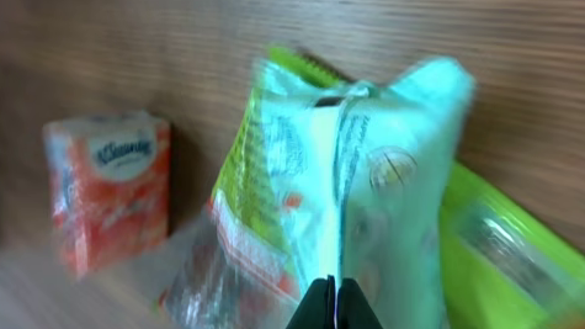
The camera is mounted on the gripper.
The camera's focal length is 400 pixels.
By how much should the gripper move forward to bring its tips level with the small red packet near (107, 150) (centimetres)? 9.4 cm.
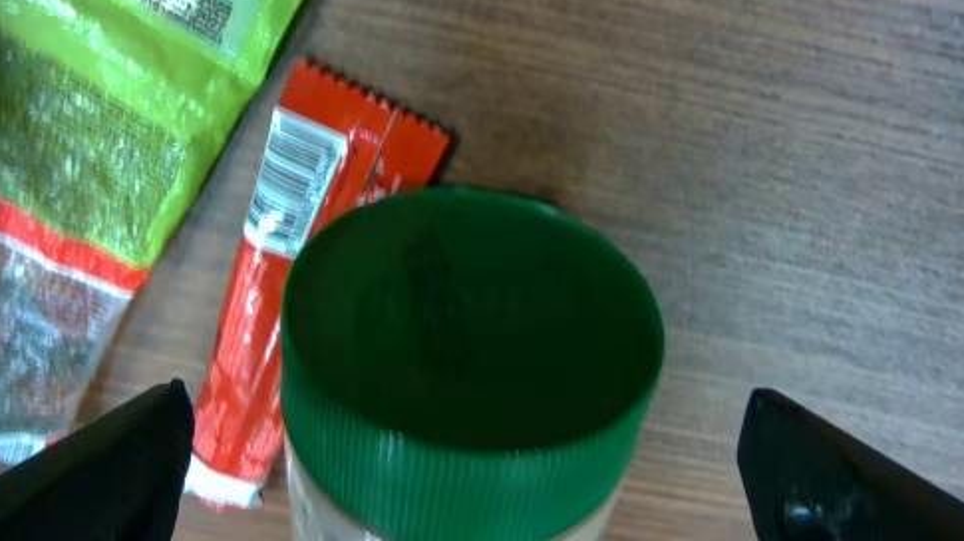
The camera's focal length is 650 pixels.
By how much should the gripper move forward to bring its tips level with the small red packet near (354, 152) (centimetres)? 5.1 cm.
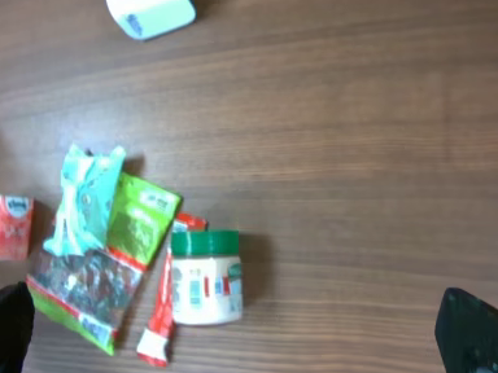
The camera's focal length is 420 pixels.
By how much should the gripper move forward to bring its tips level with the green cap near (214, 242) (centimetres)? 23.8 cm.
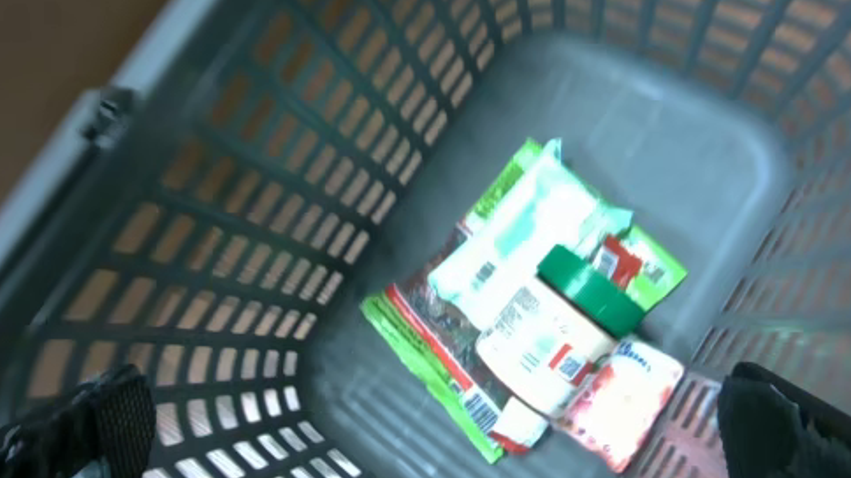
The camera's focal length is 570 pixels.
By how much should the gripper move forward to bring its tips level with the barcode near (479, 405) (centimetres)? 20.7 cm.
